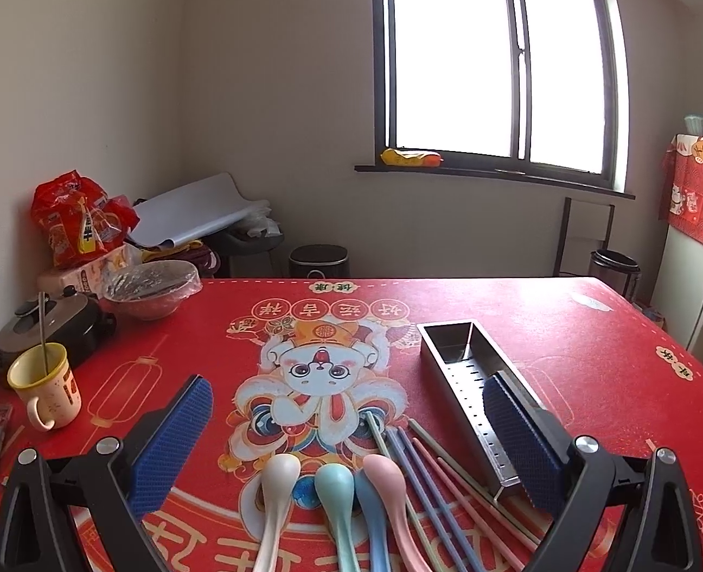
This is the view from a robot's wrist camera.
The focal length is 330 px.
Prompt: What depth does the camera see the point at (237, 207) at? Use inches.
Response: The depth is 48.0 inches.

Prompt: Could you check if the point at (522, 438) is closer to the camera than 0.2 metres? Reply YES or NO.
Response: YES

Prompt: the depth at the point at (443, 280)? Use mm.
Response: About 732 millimetres from the camera.

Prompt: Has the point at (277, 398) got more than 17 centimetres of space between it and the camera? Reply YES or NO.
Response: YES

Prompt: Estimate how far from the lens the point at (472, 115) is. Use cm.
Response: Maybe 134.2 centimetres.

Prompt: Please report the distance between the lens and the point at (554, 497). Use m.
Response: About 0.058 metres.

